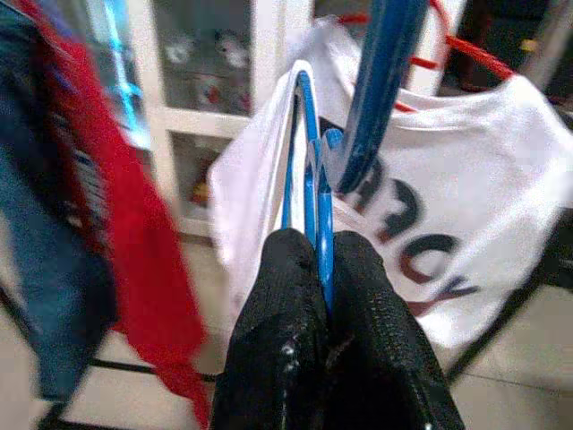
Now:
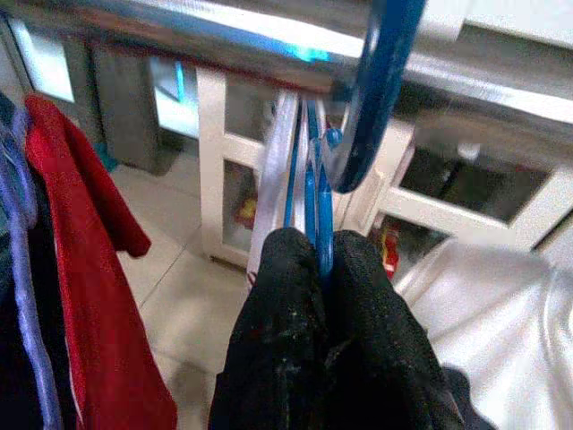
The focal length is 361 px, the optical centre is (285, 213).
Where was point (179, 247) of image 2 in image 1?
hidden
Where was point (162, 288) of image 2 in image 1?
hidden
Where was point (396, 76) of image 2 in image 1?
on the gripper
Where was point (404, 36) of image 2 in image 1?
on the gripper
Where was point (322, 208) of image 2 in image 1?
on the gripper
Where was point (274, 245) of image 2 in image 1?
on the gripper
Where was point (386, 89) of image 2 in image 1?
on the gripper
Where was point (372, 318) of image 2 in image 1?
on the gripper
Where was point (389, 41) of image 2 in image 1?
on the gripper
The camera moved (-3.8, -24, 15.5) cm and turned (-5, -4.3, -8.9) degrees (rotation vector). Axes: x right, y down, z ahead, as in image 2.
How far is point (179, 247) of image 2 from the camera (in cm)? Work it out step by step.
In image 1: hidden, so can't triangulate
Depth: about 114.2 cm
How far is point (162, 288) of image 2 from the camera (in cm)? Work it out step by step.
In image 1: hidden, so can't triangulate
Depth: about 102.3 cm
